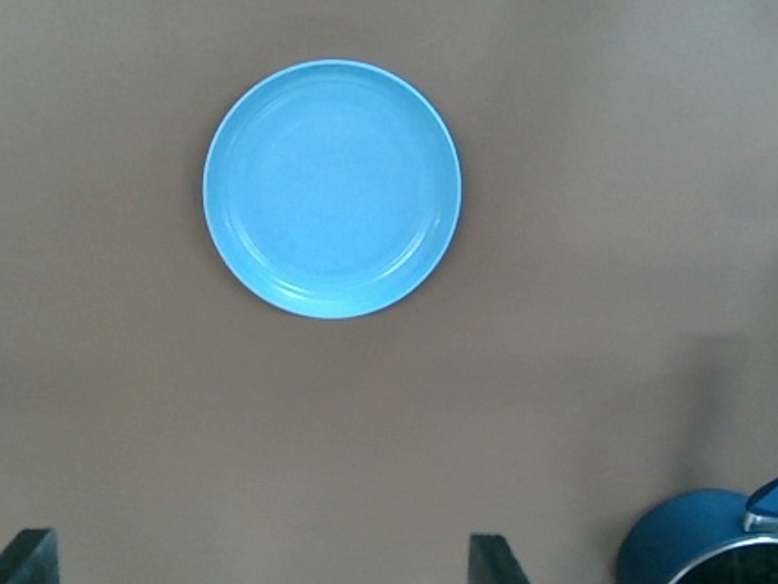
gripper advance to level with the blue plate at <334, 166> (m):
0.401
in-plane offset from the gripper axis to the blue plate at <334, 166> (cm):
2.9 to the right, then 11.6 up
